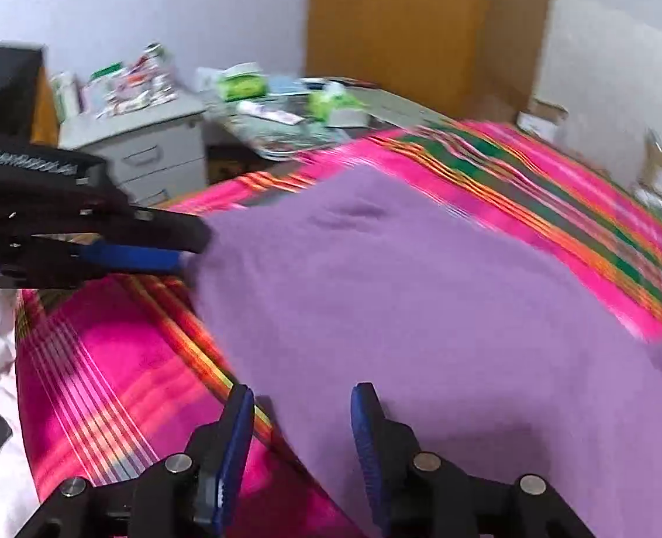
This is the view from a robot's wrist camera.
Pixel (319, 174) sits 300 mm from the camera.
As far as I can tell, the bright pink plaid blanket located at (120, 375) is 145 mm from the camera.
From the lens, the garment located at (454, 311) is about 176 mm away.
Measured from the camera, pixel (102, 169) is 103 mm away.
Of pixel (290, 37) and pixel (298, 527), the one sitting further away is pixel (290, 37).
